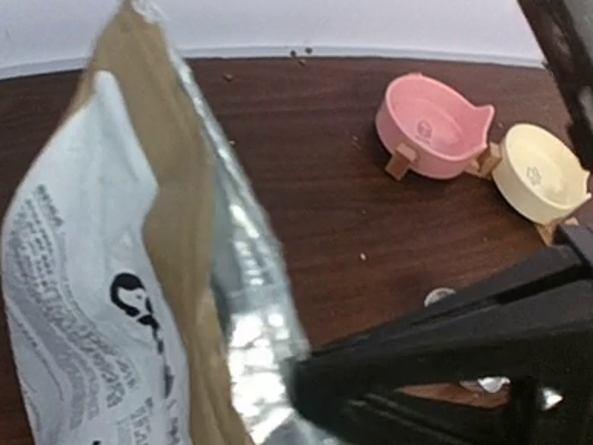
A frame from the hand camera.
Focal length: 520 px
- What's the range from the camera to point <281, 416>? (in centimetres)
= 12.2
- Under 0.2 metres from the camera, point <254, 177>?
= no
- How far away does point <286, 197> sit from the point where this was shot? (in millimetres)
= 514
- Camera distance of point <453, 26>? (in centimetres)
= 72.6
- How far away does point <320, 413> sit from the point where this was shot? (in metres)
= 0.127
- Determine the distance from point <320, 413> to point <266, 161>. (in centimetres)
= 42.1
